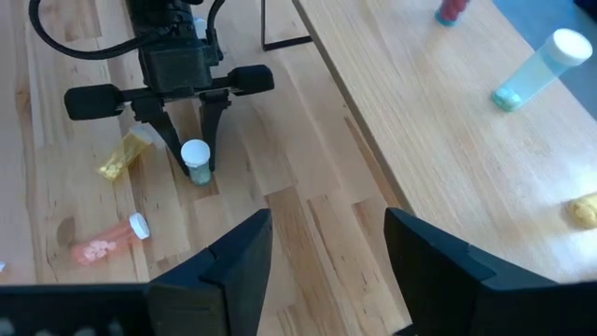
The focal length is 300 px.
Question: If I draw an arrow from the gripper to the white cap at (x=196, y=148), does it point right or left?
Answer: Left.

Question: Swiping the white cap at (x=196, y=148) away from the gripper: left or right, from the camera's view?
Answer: Left.

